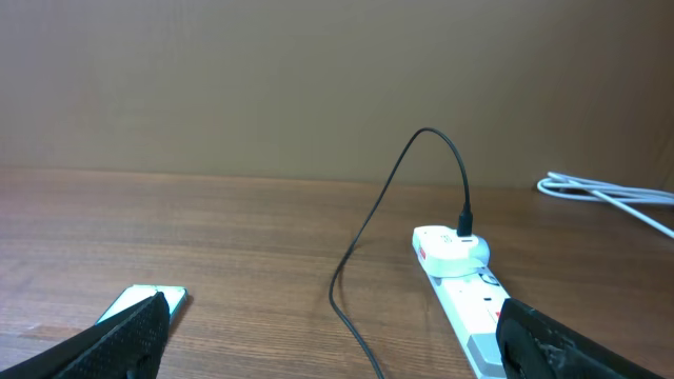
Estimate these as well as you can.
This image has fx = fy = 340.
[request] please estimate depth for the spot at (x=566, y=265)
A: 8 inches
B: 5 inches
C: 17 inches
D: 11 inches
[reply] C
[request] please estimate depth for the spot at (x=88, y=307)
A: 23 inches
B: 14 inches
[reply] B
[request] please estimate depth for the spot at (x=563, y=214)
A: 11 inches
B: 6 inches
C: 3 inches
D: 21 inches
[reply] D
[request] please estimate depth for the spot at (x=497, y=235)
A: 95 inches
B: 19 inches
C: 33 inches
D: 56 inches
[reply] B
[request] please estimate depth for the spot at (x=667, y=117)
A: 70 inches
B: 124 inches
C: 39 inches
D: 22 inches
[reply] D
[request] please estimate depth for the spot at (x=114, y=119)
A: 9 inches
B: 25 inches
C: 15 inches
D: 5 inches
[reply] B
[request] is the camera less than 10 inches away from the spot at (x=354, y=122)
A: No
B: Yes
[reply] A
[request] What distance is there between the spot at (x=354, y=122) and the spot at (x=497, y=235)?
A: 12 inches
B: 6 inches
[reply] A
